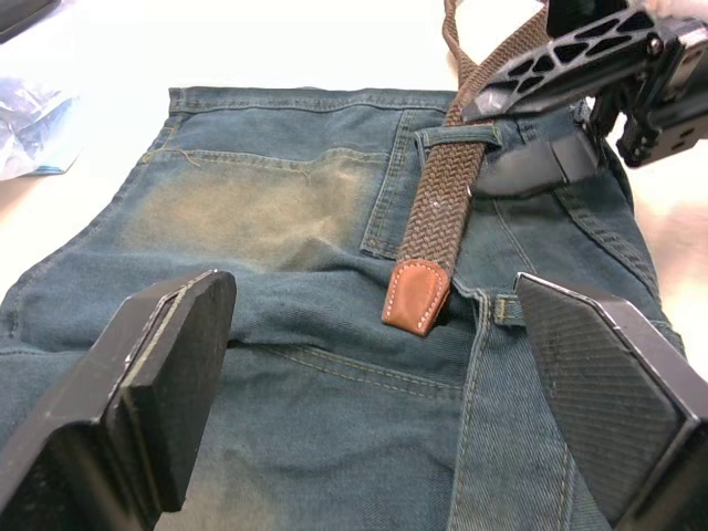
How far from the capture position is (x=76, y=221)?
31.2cm

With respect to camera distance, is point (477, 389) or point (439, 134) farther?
point (439, 134)

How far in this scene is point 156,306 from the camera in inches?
3.03

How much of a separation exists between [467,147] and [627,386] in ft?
0.621

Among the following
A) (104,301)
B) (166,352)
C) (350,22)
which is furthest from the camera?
(350,22)

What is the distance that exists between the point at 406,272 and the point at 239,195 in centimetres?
13.7

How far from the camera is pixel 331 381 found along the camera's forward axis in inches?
7.88

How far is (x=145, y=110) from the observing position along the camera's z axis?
38.1 cm

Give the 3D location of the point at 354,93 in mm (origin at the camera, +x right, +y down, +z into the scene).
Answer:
(1, -126, 318)

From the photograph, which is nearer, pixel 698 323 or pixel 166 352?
pixel 166 352

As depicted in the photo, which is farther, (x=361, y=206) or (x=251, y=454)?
(x=361, y=206)

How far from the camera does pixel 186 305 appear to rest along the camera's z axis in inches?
3.08

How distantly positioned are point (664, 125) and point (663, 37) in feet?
0.120

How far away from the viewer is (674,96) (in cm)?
17.4

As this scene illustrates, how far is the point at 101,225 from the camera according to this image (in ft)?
0.959

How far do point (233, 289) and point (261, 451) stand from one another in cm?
10.5

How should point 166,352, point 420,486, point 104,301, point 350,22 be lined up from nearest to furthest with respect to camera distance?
point 166,352, point 420,486, point 104,301, point 350,22

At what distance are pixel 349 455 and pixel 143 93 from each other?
376 millimetres

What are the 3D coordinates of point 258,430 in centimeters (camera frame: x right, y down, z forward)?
(-4.3, 7.4, 19.5)

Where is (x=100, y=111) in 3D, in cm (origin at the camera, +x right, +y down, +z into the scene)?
(-23.0, -14.0, 39.1)

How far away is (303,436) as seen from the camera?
190mm

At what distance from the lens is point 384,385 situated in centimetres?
19.7

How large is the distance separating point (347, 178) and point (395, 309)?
0.315ft
